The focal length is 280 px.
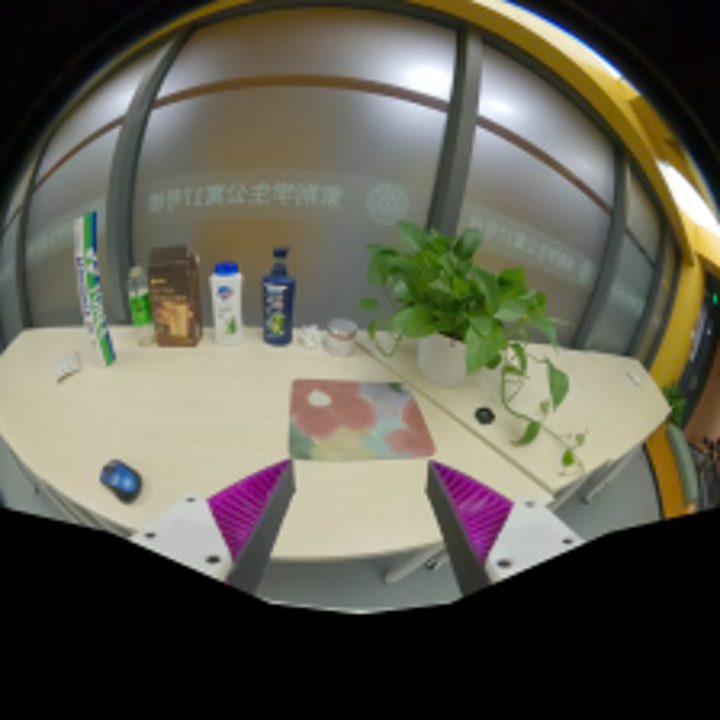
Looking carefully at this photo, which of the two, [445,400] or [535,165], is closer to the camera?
[445,400]

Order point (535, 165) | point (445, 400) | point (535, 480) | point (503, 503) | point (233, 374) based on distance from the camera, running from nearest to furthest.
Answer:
point (503, 503) → point (535, 480) → point (233, 374) → point (445, 400) → point (535, 165)

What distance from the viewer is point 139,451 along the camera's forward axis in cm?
34.0

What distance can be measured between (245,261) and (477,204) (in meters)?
0.72

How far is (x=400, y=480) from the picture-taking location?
0.41m

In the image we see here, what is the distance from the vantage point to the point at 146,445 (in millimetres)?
354

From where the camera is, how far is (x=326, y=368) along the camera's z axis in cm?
63.8

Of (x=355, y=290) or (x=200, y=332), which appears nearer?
(x=200, y=332)

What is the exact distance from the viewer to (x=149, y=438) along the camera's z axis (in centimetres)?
36.8

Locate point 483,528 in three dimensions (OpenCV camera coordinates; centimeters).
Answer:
(4.8, 6.6, 8.7)

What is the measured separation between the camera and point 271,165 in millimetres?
591

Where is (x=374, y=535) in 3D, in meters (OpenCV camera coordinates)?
(0.019, 0.238, 0.327)

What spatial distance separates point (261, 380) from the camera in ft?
1.84

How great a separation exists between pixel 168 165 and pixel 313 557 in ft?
3.19

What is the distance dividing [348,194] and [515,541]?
799 millimetres

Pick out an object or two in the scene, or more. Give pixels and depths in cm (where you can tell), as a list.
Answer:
- dark blue bottle (281,300): 61.6 cm
- light wooden table (226,419): 45.4 cm
- white pot (441,361): 61.7 cm
- brown jar (178,313): 55.8 cm
- small dark blue mouse (120,480)
- white bottle (226,303): 59.0 cm

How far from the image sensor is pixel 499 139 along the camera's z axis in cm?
59.6

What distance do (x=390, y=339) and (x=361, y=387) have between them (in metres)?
0.26
